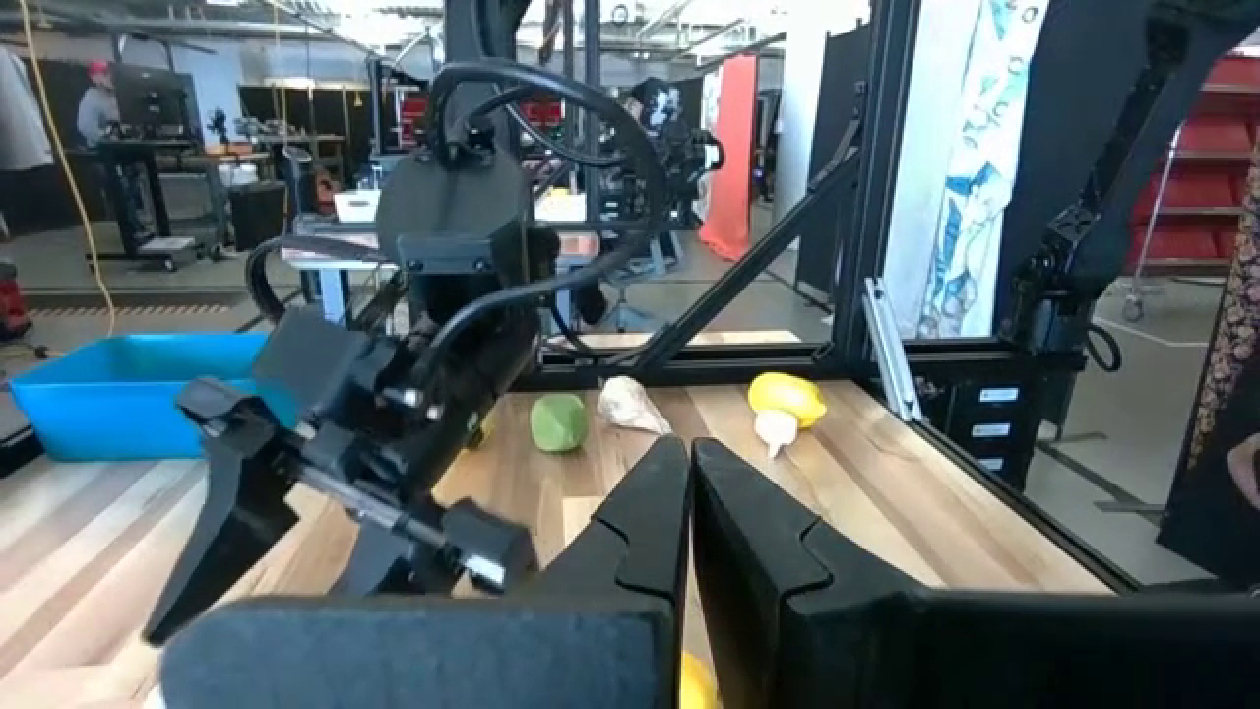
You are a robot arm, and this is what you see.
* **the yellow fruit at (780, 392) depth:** 21.3 inches.
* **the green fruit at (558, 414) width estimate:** 1.8 inches.
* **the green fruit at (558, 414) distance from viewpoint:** 19.7 inches.
